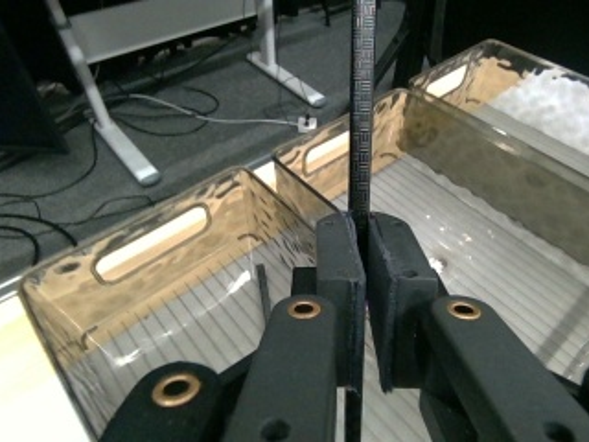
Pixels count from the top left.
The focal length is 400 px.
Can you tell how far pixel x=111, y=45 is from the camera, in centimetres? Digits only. 137.8
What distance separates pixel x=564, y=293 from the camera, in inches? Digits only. 11.8
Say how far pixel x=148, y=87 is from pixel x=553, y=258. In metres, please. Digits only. 1.691
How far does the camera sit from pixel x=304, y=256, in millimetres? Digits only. 289
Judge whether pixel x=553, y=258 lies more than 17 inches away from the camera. nope
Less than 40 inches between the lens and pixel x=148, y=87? nope
